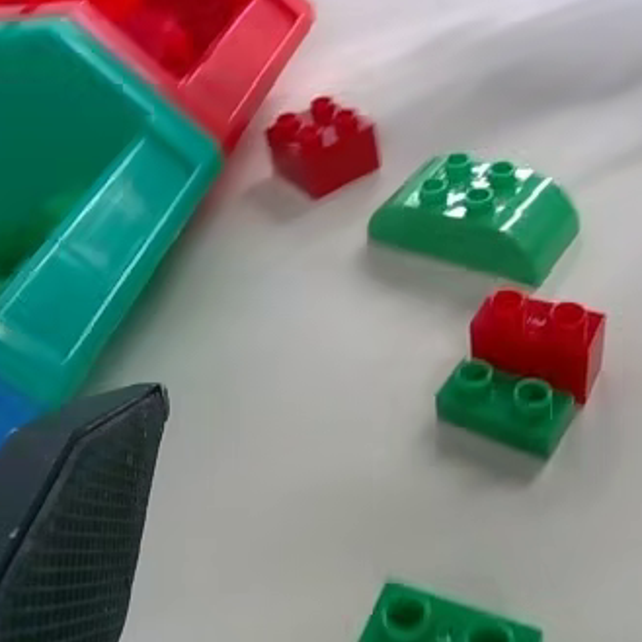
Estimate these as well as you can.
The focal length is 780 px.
Query: What does the green brick at (518,412) measure across? [centimetres]
Result: 1.8
Query: Estimate the actual length of the green brick at (518,412). [centimetres]
Result: 3.3
